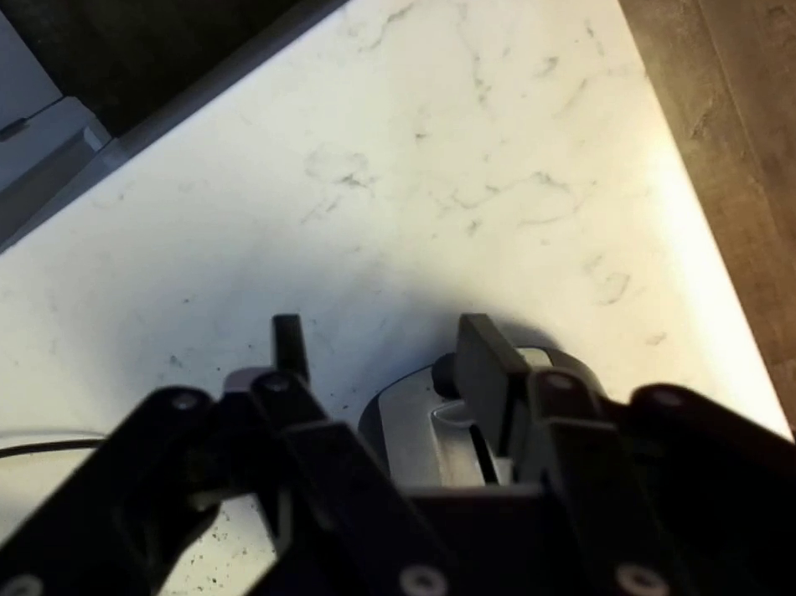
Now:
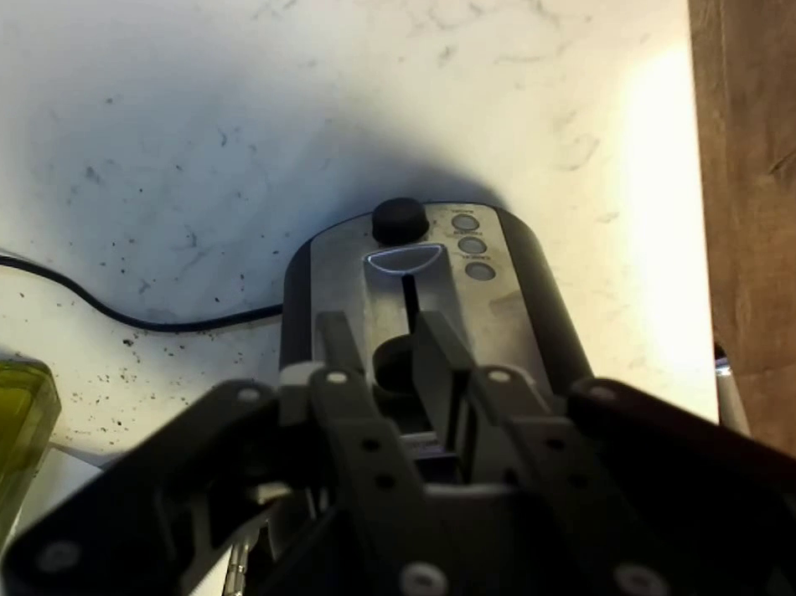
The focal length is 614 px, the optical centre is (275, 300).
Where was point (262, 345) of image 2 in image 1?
hidden
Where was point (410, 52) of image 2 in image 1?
[441, 229]
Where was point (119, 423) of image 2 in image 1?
[214, 580]
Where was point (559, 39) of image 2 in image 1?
[572, 201]
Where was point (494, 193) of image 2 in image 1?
[543, 333]
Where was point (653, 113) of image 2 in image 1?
[674, 247]
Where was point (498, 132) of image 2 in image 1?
[533, 281]
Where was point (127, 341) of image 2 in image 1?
hidden
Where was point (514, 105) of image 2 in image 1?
[543, 258]
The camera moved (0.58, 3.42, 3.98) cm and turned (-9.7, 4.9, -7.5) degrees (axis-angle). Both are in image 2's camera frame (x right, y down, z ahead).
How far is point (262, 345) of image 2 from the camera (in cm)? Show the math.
Match in image 1: hidden, so can't triangulate
Depth ≈ 43.2 cm
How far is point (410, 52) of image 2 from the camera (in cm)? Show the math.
Match in image 1: (441, 229)
Lens distortion: small
With the camera's turn undone = (441, 229) rotated by (9.7, -4.9, 7.5) degrees = (405, 143)
Shift in y = 143 − 52 = 91 px
Pixels from centre = 143 − 300 = -157 px
Depth = (focal length × move down − pixels from centre × move ahead) ÷ shift = (614 × 3.42 − (-157) × 3.98) ÷ 91 = (2099.88 − (-624.86)) ÷ 91 = 2724.74 ÷ 91 = 29.9 cm
